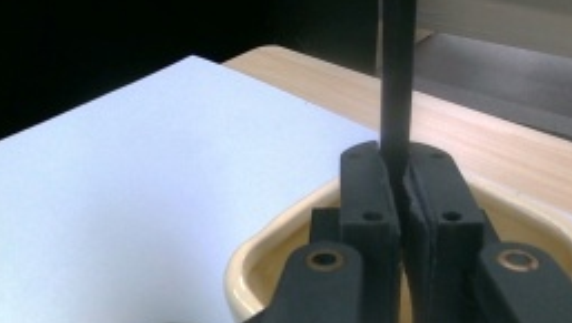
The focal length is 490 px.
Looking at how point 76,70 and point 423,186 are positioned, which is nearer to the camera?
point 423,186

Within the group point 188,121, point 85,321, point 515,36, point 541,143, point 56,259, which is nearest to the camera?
point 85,321

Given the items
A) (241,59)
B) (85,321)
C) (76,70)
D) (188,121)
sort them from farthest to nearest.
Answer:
1. (76,70)
2. (241,59)
3. (188,121)
4. (85,321)

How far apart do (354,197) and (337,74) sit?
0.437m

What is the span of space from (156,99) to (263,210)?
0.712ft

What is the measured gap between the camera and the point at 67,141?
0.446m

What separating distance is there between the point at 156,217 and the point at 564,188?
27.7 centimetres

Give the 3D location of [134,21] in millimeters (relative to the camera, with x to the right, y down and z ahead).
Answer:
(-258, -243, 871)

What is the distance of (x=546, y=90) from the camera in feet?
4.927

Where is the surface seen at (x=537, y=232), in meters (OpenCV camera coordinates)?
(0.072, 0.021, 0.130)

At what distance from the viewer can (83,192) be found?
0.378 meters

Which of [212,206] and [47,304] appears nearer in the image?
[47,304]

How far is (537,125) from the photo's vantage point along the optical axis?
1378 mm

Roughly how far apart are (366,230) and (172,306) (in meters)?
0.219

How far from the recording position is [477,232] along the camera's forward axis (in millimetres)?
73

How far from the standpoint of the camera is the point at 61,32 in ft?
2.651

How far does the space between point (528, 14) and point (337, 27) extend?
56.4 centimetres

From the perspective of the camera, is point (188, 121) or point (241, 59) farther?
point (241, 59)

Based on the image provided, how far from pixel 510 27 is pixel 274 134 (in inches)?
47.43

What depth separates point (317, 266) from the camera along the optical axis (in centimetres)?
6.9

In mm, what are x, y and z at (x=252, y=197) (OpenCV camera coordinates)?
(-21, 24, 335)

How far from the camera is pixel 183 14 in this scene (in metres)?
0.921

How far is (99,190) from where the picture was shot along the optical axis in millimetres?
376
